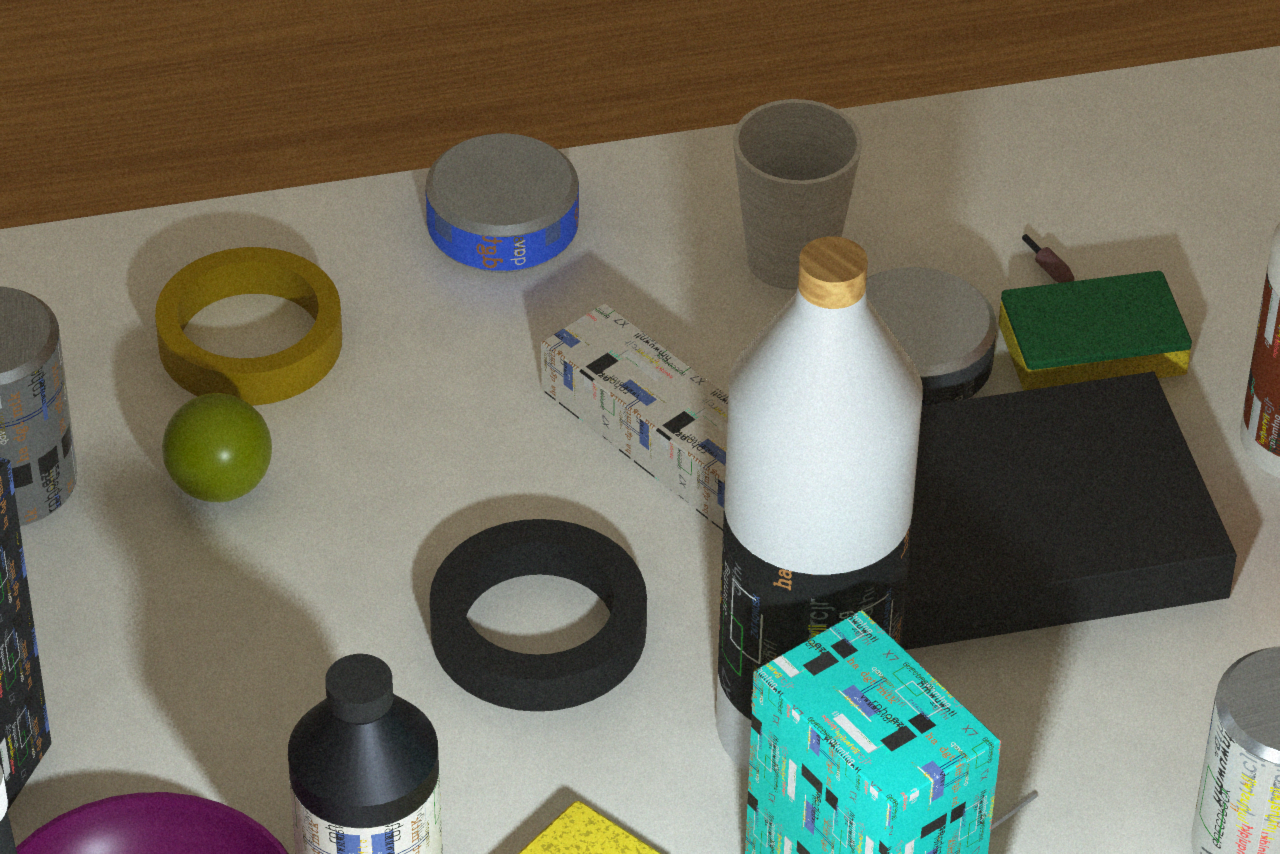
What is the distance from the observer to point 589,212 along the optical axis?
220.6 centimetres

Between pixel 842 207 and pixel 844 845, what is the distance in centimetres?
48.7

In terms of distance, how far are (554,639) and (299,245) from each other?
0.327 meters

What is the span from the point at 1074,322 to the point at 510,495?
1.053 feet

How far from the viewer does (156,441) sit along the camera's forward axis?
6.804 feet

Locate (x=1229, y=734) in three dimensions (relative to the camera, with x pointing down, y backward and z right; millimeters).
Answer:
(141, -1799, 271)

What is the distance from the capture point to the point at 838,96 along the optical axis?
127.11 inches

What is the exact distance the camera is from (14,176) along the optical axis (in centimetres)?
314.7

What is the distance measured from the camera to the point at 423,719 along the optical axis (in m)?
1.787

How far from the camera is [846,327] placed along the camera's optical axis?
172.9cm

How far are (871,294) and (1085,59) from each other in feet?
3.955

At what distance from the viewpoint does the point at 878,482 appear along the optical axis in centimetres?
176.7

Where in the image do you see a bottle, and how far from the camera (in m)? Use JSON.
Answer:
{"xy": [814, 478], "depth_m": 1.756}

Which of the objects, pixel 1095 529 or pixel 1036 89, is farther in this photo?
pixel 1036 89

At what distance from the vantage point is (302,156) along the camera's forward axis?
3.168m

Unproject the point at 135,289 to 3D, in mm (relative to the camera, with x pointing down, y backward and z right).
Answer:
(-76, -2157, -278)

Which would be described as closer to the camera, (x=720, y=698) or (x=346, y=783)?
(x=346, y=783)

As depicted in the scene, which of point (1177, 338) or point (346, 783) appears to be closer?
point (346, 783)
